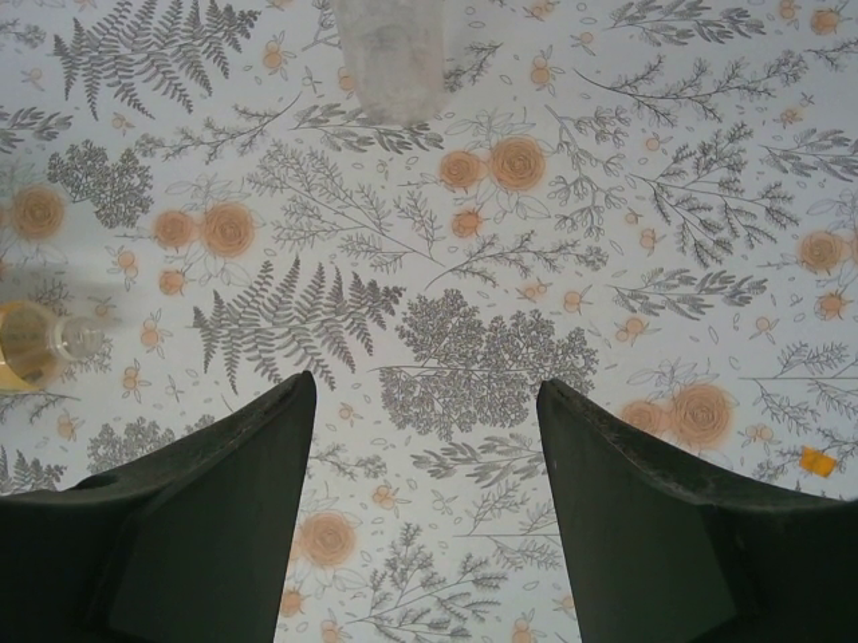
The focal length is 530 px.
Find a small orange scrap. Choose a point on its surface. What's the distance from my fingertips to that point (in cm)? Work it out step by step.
Where the fingertips would meet: at (425, 387), depth ~ 14.9 cm
Small orange scrap: at (818, 462), depth ~ 36.7 cm
Ahead = object depth - fingertip depth = 36.7 - 14.9 = 21.8 cm
Right of the fingertips ~ 27.4 cm
Down from the fingertips ~ 8.2 cm
Distance = sqrt(ahead**2 + right**2 + down**2) = sqrt(21.8**2 + 27.4**2 + 8.2**2) = 36.0 cm
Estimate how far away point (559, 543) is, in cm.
37.5
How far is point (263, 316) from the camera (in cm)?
38.5
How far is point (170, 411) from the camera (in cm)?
38.8
